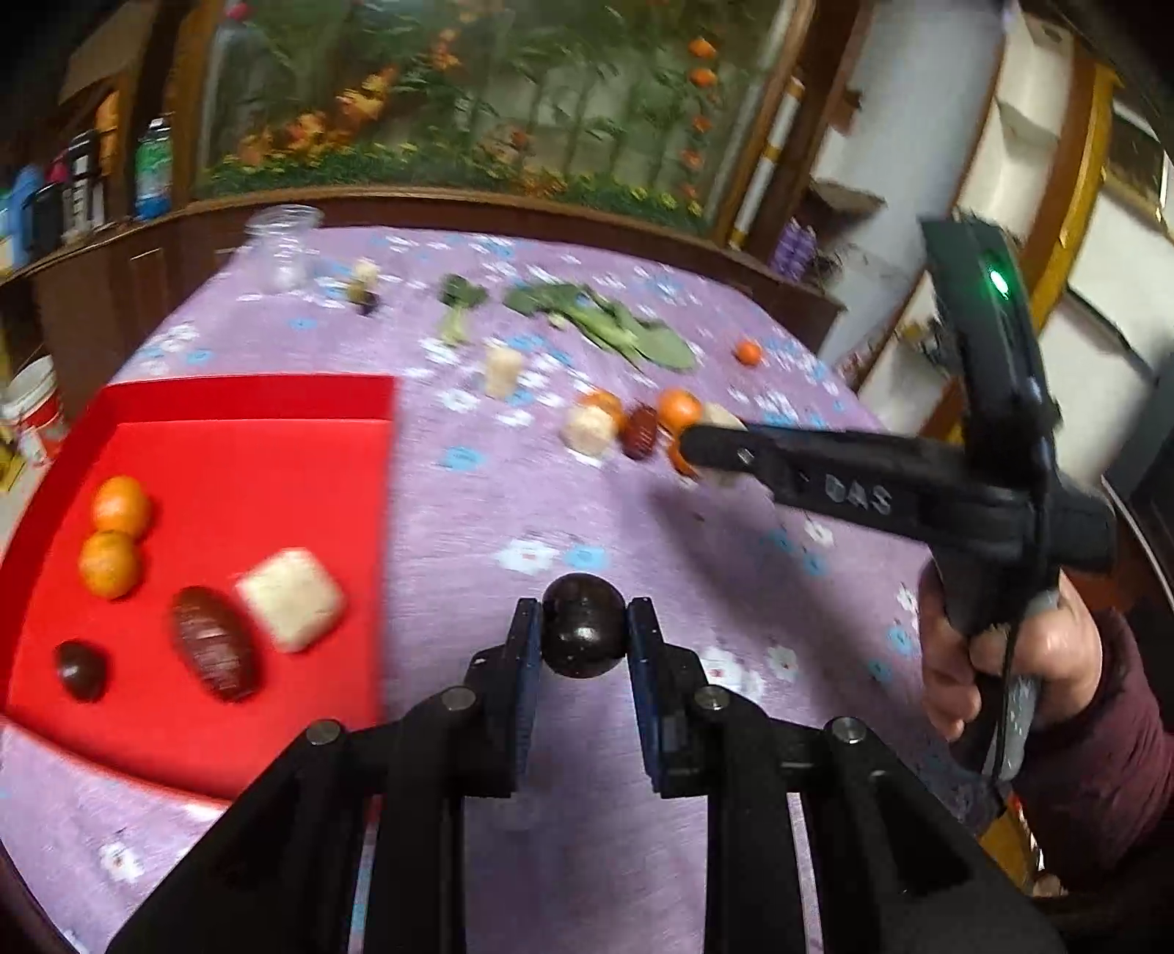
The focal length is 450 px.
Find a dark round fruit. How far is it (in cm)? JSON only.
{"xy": [585, 621], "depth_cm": 11.2}
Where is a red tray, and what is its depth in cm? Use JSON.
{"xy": [250, 468], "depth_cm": 20.6}
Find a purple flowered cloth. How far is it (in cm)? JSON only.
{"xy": [797, 610], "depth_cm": 24.4}
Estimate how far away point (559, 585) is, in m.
0.122
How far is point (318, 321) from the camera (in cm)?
33.5
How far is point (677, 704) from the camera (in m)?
0.078
